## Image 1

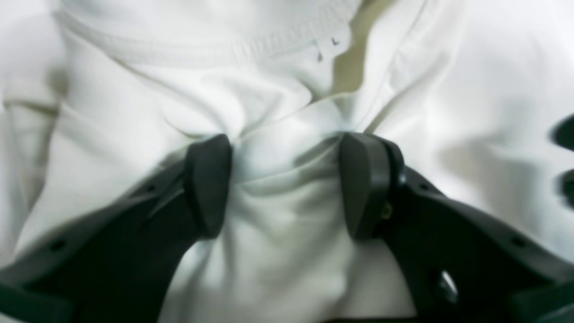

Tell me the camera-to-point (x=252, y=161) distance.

Somewhere near 0.102 m.

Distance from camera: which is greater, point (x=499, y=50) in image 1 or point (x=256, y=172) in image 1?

Point (x=499, y=50) in image 1 is the more distant one.

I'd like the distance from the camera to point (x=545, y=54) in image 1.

0.147 m from the camera.

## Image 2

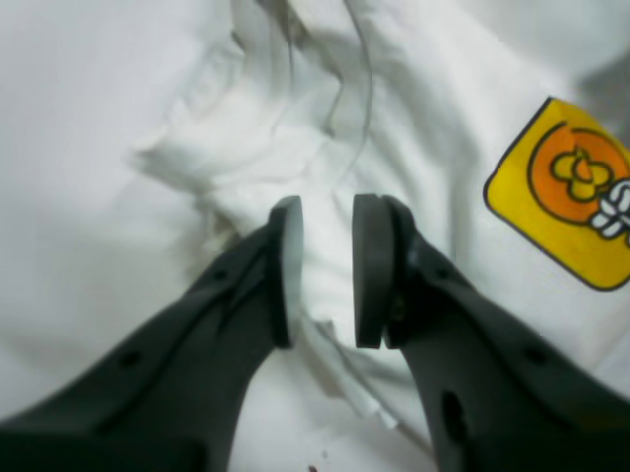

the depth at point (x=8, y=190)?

Its depth is about 0.284 m.

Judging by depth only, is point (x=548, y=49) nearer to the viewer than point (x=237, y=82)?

yes

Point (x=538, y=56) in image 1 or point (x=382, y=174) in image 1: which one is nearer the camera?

The nearer one is point (x=382, y=174) in image 1.

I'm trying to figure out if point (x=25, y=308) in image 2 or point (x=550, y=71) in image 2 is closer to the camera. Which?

Going with point (x=550, y=71) in image 2.

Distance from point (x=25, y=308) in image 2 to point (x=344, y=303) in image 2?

My estimate is 0.231 m.

